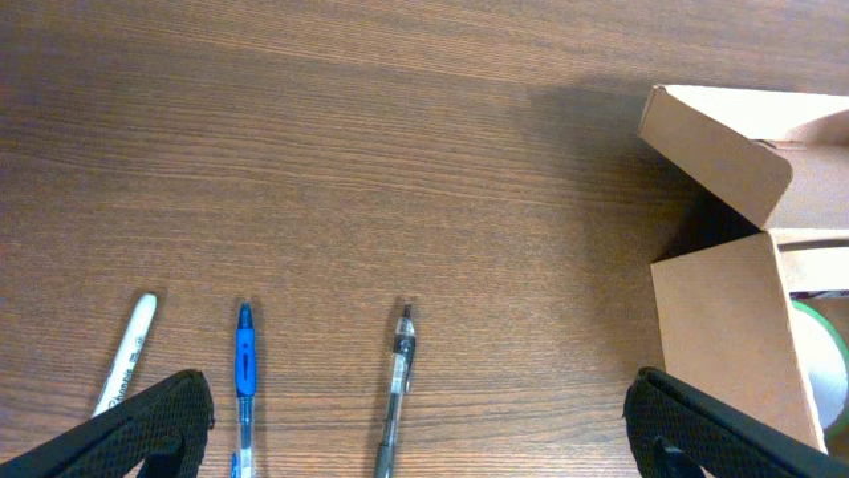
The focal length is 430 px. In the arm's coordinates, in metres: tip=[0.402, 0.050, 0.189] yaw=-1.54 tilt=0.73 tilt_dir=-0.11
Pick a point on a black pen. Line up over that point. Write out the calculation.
Black pen: at (399, 379)
Going straight down, the gripper lands at: (385, 367)
Offset right in the image ≈ 0.009 m
Offset up in the image ≈ -0.007 m
Image right, in the arm's axes = (cos(yaw), sin(yaw)) = (cos(-1.54), sin(-1.54)) = (0.031, -1.000)
Image up, in the arm's axes = (-sin(yaw), cos(yaw)) = (1.000, 0.031)
Move = offset right * image right + offset up * image up = 0.009 * (0.031, -1.000) + (-0.007) * (1.000, 0.031) = (-0.007, -0.009) m
Goal = tip + move = (0.402, 0.050) + (-0.007, -0.009) = (0.395, 0.041) m
Distance to move = sqrt((-0.007)^2 + (-0.009)^2) = 0.011 m
Lined up before moving (within 0.02 m)? 0.011 < 0.02, so yes
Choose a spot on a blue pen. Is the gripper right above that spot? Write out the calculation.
Blue pen: at (246, 387)
Going straight down, the gripper lands at: (385, 367)
Offset right in the image ≈ -0.084 m
Offset up in the image ≈ -0.012 m
Image right, in the arm's axes = (cos(yaw), sin(yaw)) = (cos(-1.54), sin(-1.54)) = (0.031, -1.000)
Image up, in the arm's axes = (-sin(yaw), cos(yaw)) = (1.000, 0.031)
Move = offset right * image right + offset up * image up = -0.084 * (0.031, -1.000) + (-0.012) * (1.000, 0.031) = (-0.015, 0.084) m
Goal = tip + move = (0.402, 0.050) + (-0.015, 0.084) = (0.387, 0.134) m
Distance to move = sqrt((-0.015)^2 + 0.084^2) = 0.085 m
Lined up (within 0.02 m)? 0.085 >= 0.02, so no
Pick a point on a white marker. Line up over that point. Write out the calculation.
White marker: at (126, 372)
Going straight down, the gripper lands at: (385, 367)
Offset right in the image ≈ -0.154 m
Offset up in the image ≈ -0.004 m
Image right, in the arm's axes = (cos(yaw), sin(yaw)) = (cos(-1.54), sin(-1.54)) = (0.031, -1.000)
Image up, in the arm's axes = (-sin(yaw), cos(yaw)) = (1.000, 0.031)
Move = offset right * image right + offset up * image up = -0.154 * (0.031, -1.000) + (-0.004) * (1.000, 0.031) = (-0.009, 0.154) m
Goal = tip + move = (0.402, 0.050) + (-0.009, 0.154) = (0.393, 0.204) m
Distance to move = sqrt((-0.009)^2 + 0.154^2) = 0.154 m
Lined up before moving (within 0.02 m)? 0.154 >= 0.02, so no
